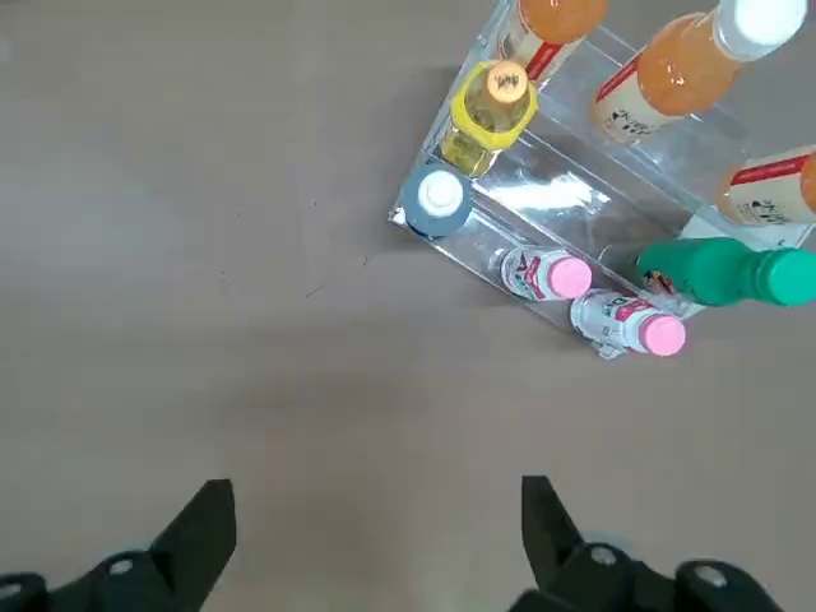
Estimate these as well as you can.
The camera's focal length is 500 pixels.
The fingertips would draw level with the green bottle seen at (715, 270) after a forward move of 287 mm.
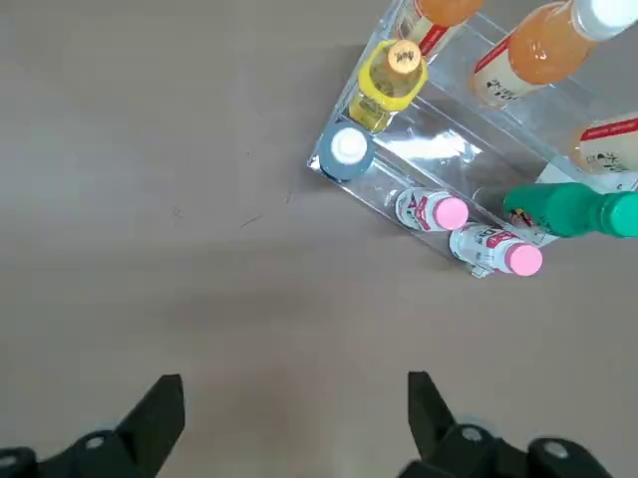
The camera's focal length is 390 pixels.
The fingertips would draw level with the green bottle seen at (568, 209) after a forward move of 278 mm.
